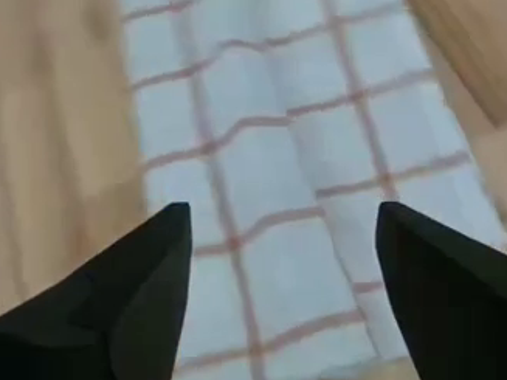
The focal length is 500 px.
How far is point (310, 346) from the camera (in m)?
0.258
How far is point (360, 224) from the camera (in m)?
0.282
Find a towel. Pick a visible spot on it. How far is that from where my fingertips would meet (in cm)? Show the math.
Where the fingertips would meet: pixel (292, 226), depth ≈ 10.9 cm
Towel: pixel (262, 93), depth ≈ 32.9 cm
Forward = object depth - fingertip depth = 32.9 - 10.9 = 22.0 cm
Right of the fingertips ≈ 0.2 cm
Down from the fingertips ≈ -5.0 cm
Straight-line distance = sqrt(forward^2 + right^2 + down^2) = sqrt(22.0^2 + 0.2^2 + (-5.0)^2) = 22.6 cm
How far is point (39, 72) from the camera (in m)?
0.363
